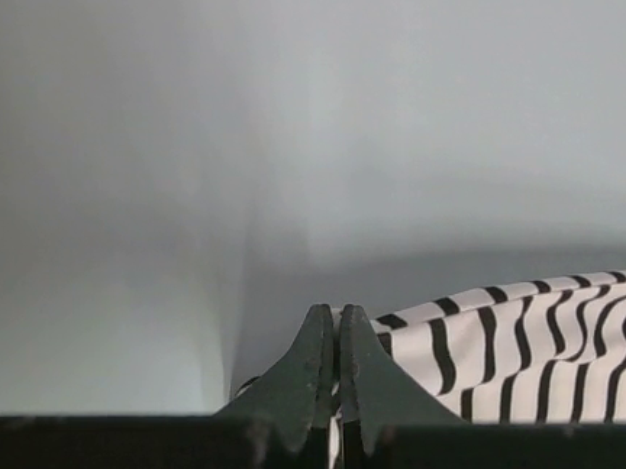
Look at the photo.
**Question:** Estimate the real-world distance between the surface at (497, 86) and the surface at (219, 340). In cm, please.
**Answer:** 13.4 cm

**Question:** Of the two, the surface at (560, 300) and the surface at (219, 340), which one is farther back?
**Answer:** the surface at (560, 300)

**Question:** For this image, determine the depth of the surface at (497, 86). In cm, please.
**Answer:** 20.5 cm

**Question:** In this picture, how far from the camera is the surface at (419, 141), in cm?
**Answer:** 19.8 cm

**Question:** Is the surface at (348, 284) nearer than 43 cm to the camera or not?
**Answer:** yes

